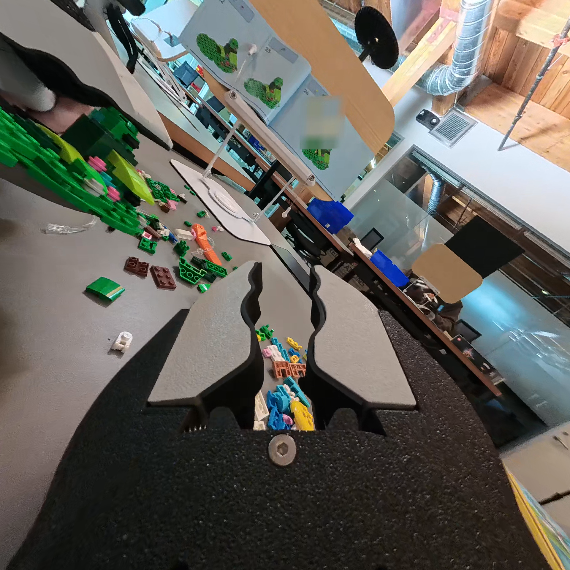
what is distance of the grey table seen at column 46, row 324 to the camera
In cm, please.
12.8 cm
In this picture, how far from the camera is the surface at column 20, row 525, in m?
0.081 m
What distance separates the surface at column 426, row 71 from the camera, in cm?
275.3 cm
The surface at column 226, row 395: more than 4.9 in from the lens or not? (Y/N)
N
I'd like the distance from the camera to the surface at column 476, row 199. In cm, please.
328.0 cm
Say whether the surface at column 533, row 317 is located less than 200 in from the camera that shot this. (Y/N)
Y
